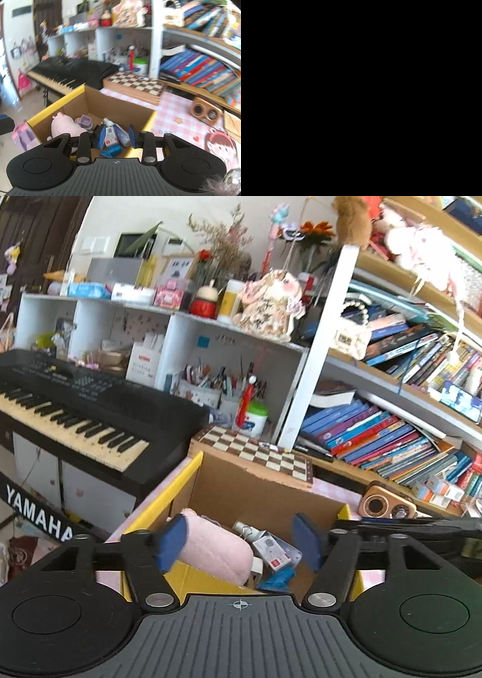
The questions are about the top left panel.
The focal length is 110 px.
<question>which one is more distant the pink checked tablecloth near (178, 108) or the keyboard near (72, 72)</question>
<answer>The keyboard.</answer>
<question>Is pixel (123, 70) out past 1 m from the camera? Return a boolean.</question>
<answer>False</answer>
